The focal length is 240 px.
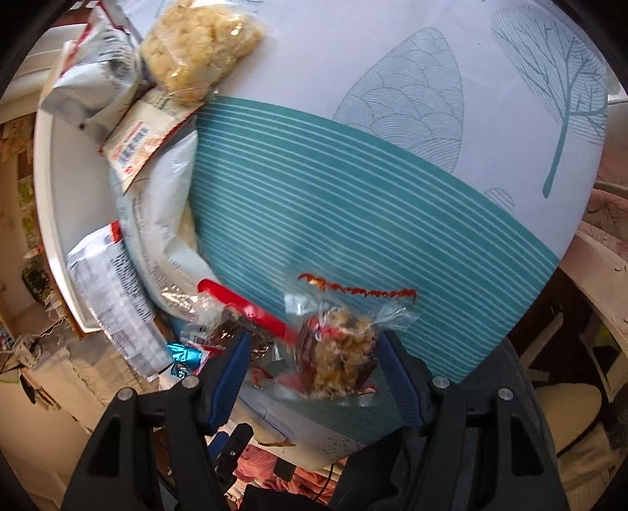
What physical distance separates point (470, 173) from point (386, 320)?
0.084 m

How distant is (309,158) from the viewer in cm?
10.4

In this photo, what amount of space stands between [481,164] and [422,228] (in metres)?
0.041

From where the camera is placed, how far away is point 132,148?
9.5 cm

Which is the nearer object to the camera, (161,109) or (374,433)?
(161,109)

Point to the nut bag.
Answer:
[338,356]

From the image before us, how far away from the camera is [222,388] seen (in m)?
0.076

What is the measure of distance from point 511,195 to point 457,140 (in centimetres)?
3.4

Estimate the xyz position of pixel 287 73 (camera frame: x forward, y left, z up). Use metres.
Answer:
(0.087, 0.013, 0.096)

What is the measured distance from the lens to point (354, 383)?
0.131 metres

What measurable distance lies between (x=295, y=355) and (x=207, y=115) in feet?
0.512

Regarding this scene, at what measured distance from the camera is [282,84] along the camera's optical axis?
91mm

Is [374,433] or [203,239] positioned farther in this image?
[374,433]

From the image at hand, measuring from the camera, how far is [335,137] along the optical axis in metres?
0.095

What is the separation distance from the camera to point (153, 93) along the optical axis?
97mm

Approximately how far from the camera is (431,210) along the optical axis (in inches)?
3.67

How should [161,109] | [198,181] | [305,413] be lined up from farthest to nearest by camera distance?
[305,413]
[198,181]
[161,109]

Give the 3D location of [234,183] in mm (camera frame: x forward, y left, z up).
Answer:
(124, 45, 49)
